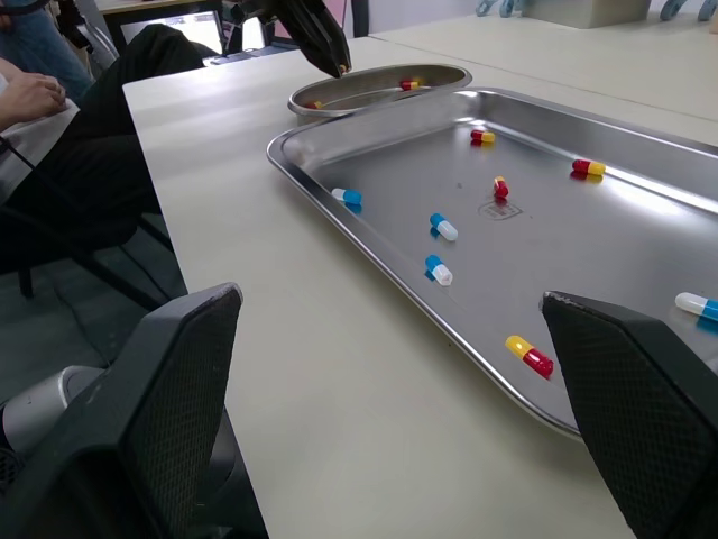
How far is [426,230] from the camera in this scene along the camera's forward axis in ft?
0.82

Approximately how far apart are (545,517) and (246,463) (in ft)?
0.31

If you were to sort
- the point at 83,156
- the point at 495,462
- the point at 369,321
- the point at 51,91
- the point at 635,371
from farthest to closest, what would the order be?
the point at 83,156, the point at 51,91, the point at 369,321, the point at 495,462, the point at 635,371

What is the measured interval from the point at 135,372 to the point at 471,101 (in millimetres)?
372

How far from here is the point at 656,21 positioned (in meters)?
0.65

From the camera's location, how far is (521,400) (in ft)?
0.42

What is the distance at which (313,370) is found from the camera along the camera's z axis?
0.18 metres

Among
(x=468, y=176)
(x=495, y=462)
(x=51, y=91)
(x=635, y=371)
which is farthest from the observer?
(x=51, y=91)

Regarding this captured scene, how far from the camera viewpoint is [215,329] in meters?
0.08

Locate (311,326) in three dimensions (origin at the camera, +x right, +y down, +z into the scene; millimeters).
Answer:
(-22, 24, 198)

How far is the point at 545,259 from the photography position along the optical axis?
0.22 meters

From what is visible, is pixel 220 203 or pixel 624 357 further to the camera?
pixel 220 203

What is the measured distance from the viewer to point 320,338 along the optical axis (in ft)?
0.63

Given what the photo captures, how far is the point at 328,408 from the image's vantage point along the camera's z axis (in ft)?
0.53

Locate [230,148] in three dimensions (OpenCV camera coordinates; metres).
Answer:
(-0.115, -0.109, 0.383)

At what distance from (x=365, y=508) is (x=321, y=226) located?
169 mm

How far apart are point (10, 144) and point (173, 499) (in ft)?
3.54

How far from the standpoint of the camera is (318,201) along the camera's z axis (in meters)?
0.24

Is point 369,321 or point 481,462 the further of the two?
point 369,321

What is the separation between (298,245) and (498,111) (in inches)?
8.90

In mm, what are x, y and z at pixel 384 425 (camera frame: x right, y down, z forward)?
(8, 54, 155)

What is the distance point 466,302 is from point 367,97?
32.5cm
